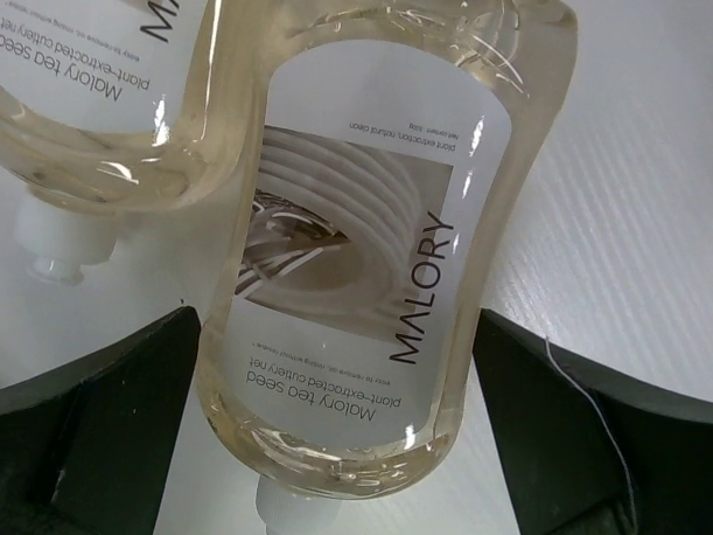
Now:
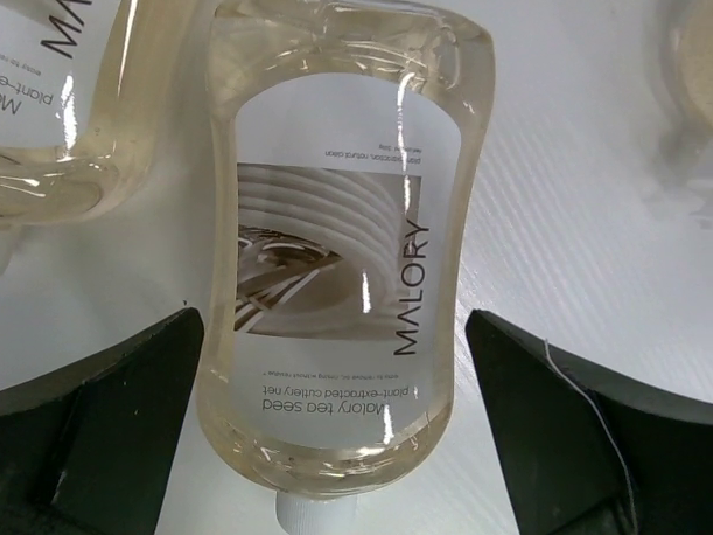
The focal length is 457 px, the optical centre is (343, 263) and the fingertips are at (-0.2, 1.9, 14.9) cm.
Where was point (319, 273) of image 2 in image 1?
[322, 252]
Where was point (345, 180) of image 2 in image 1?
[366, 157]
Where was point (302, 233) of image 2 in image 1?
[313, 206]
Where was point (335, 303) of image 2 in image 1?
[335, 288]
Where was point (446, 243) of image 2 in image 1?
[473, 247]
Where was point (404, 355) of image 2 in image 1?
[401, 362]
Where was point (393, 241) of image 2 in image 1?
[409, 233]
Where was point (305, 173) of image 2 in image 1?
[326, 144]
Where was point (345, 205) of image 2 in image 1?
[362, 184]
